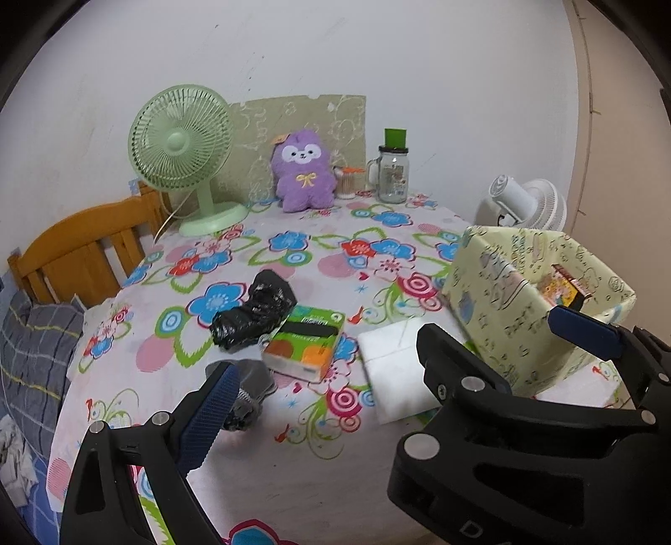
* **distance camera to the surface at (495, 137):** 67 cm
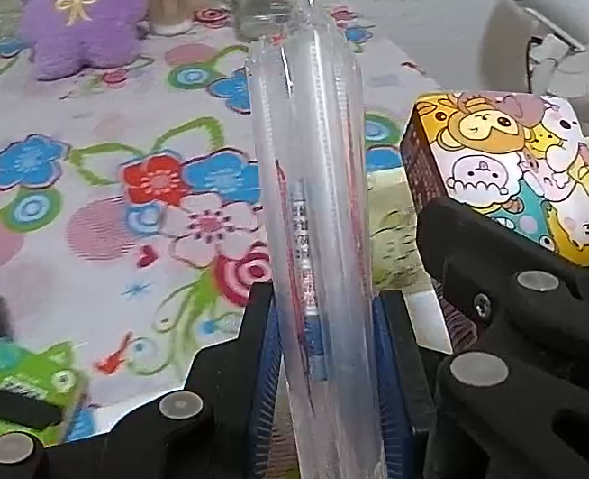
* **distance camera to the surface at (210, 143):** 46 cm
